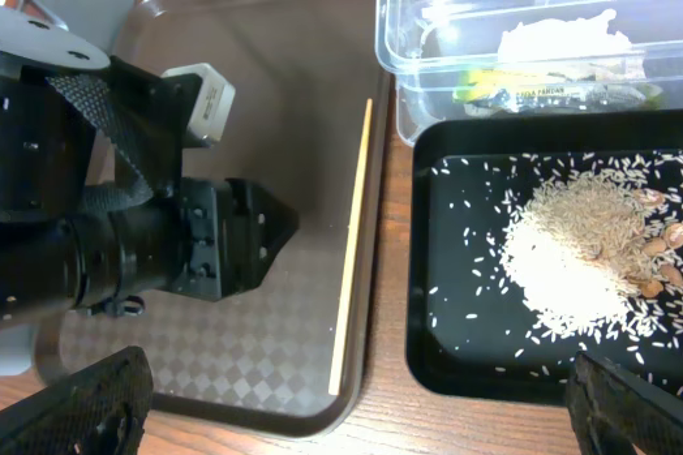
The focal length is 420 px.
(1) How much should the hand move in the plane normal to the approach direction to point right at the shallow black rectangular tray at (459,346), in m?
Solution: 0.074 meters right / 0.125 meters down
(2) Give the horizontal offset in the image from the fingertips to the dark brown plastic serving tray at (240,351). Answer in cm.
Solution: 9.1 centimeters left
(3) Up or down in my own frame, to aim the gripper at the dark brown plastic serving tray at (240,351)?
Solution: down
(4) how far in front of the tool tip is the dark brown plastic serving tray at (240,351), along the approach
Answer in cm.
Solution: approximately 19.5 centimeters
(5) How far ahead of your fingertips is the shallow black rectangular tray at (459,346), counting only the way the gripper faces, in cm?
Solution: approximately 16.7 centimeters
